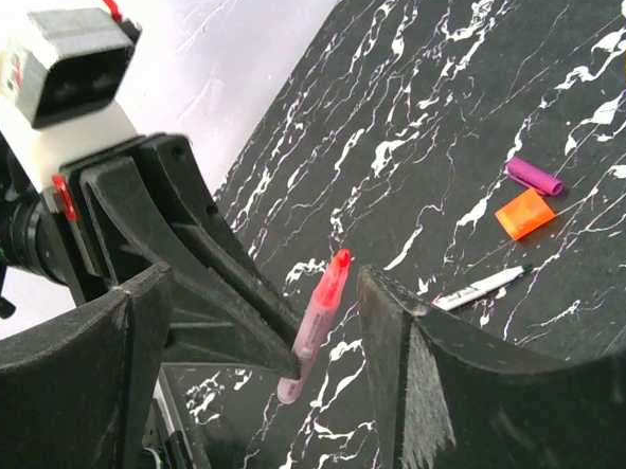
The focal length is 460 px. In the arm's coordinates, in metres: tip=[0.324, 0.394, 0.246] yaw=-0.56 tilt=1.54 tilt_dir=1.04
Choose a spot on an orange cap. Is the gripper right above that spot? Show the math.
Orange cap: at (524, 215)
Spot straight below the gripper: (335, 309)
Error right in the image ≈ 0.039 m
Error up in the image ≈ 0.114 m
Image right, in the arm's axes = (cos(yaw), sin(yaw)) = (cos(-0.56), sin(-0.56)) = (0.847, -0.531)
Image up, in the arm's axes = (-sin(yaw), cos(yaw)) = (0.531, 0.847)
Move = error right * image right + error up * image up = 0.039 * (0.847, -0.531) + 0.114 * (0.531, 0.847) = (0.094, 0.076) m
Target = tip + move = (0.324, 0.394) + (0.094, 0.076) = (0.418, 0.470) m
Distance to move = sqrt(0.094^2 + 0.076^2) = 0.121 m
Lined up (within 0.02 m)? 0.121 >= 0.02, so no
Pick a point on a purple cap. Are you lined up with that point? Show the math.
Purple cap: at (534, 175)
Spot straight below the gripper: (335, 309)
Error right in the image ≈ 0.055 m
Error up in the image ≈ 0.142 m
Image right, in the arm's axes = (cos(yaw), sin(yaw)) = (cos(-0.56), sin(-0.56)) = (0.847, -0.531)
Image up, in the arm's axes = (-sin(yaw), cos(yaw)) = (0.531, 0.847)
Move = error right * image right + error up * image up = 0.055 * (0.847, -0.531) + 0.142 * (0.531, 0.847) = (0.122, 0.091) m
Target = tip + move = (0.324, 0.394) + (0.122, 0.091) = (0.446, 0.485) m
Distance to move = sqrt(0.122^2 + 0.091^2) = 0.152 m
Lined up (within 0.02 m)? 0.152 >= 0.02, so no
